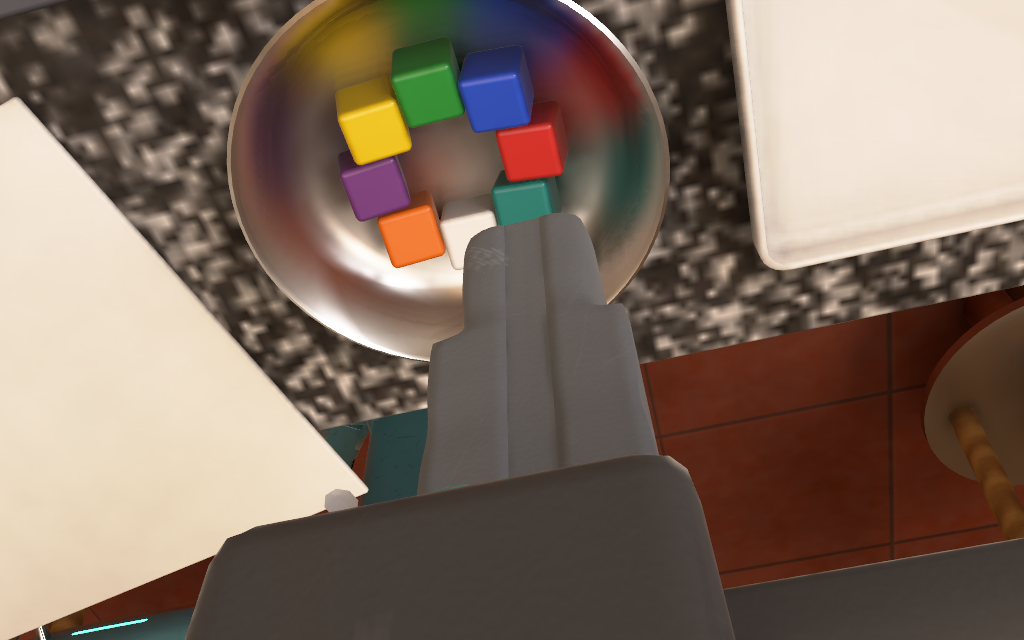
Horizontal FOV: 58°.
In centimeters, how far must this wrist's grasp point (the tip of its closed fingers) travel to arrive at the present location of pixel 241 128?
13.6

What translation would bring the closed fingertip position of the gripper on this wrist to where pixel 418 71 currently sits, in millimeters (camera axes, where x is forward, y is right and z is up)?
(100, -31, 64)

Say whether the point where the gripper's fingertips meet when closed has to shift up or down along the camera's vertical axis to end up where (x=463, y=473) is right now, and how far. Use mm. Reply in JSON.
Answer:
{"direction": "down", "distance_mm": 23}

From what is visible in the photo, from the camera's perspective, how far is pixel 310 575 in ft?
0.178

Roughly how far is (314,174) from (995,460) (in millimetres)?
1172

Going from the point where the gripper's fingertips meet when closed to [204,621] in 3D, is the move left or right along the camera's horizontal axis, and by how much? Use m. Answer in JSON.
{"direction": "left", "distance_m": 0.023}

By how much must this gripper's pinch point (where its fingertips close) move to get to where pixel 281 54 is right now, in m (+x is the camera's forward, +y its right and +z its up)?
(0.090, -0.067, 0.067)

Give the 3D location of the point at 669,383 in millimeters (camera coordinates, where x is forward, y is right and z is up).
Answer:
(1553, 267, -108)

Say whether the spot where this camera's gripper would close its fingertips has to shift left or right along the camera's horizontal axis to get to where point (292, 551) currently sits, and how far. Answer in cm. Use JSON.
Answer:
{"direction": "left", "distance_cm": 1.8}

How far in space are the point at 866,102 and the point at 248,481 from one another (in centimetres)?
27.7

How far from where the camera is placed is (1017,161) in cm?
30.4

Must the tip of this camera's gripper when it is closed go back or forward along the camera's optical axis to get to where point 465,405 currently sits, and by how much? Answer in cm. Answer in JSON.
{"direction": "back", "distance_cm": 4.4}

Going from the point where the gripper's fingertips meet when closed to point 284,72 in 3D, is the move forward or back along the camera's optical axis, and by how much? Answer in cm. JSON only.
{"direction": "forward", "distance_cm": 10.2}

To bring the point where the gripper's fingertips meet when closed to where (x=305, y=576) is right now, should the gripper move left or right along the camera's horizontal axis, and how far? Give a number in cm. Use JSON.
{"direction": "left", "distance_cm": 1.7}

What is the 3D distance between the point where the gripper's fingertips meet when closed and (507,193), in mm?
128

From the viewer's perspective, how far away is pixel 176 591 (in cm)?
184.3

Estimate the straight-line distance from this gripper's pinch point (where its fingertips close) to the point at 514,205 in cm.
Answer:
12.9

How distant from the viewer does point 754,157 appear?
0.288 m

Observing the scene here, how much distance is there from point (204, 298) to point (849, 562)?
5.783ft

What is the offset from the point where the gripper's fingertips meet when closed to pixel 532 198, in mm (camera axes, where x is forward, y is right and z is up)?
(123, 1, 32)
